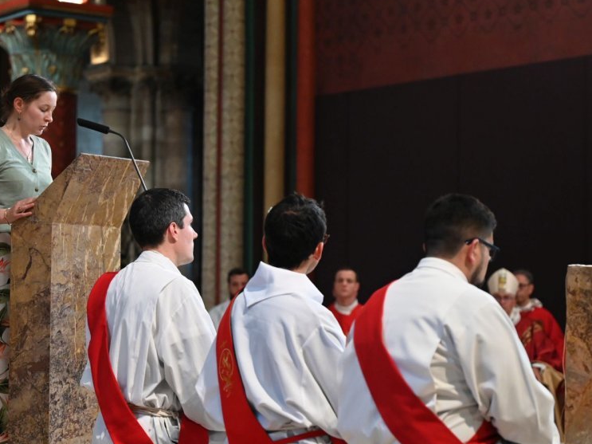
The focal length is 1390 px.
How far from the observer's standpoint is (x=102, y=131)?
14.5ft

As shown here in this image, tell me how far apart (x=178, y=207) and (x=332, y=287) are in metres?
6.15

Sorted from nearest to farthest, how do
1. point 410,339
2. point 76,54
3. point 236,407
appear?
point 410,339
point 236,407
point 76,54

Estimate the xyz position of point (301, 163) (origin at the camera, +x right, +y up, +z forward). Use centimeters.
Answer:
(4, 44, 1032)

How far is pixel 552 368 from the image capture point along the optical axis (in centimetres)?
851

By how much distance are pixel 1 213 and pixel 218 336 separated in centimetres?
120

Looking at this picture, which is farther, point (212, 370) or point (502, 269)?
point (502, 269)

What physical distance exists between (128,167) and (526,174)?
480 cm

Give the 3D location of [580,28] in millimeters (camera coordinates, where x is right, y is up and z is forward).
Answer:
(1776, 1209, 8677)

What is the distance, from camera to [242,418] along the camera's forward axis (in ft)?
12.0

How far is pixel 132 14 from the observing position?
54.8ft

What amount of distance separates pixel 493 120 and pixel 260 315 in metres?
5.73

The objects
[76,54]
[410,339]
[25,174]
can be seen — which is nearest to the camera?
[410,339]

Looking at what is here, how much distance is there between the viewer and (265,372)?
3.64 m

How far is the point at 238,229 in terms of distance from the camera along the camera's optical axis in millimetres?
10628

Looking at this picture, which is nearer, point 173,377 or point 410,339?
point 410,339

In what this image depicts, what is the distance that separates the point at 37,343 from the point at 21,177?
63 cm

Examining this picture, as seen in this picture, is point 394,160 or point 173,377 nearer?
point 173,377

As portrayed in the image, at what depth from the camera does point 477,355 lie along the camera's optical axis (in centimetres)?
302

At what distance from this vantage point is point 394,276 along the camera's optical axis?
9.75 meters

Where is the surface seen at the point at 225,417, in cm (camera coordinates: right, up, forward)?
(-19, -52, 368)

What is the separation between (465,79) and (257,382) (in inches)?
237

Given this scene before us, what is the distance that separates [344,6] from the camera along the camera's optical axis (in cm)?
1021
